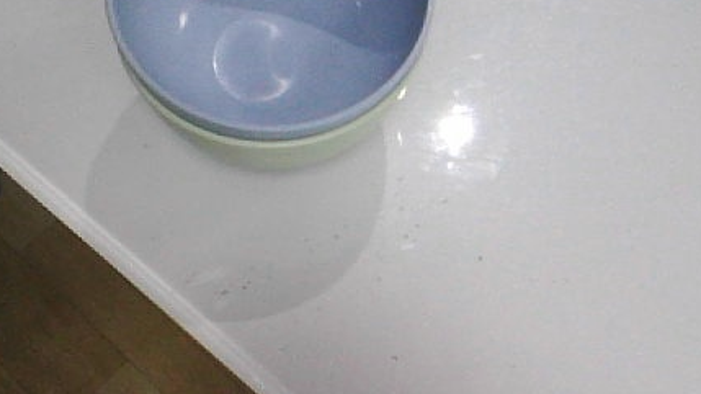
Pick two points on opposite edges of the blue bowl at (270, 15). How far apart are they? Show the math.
True size: about 12.9 cm
Opposite edges: (110, 18), (427, 18)
Size in the image = 427 - 110 = 317 px
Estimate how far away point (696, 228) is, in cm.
36.6
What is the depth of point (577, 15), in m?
0.41
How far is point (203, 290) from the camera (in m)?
0.36
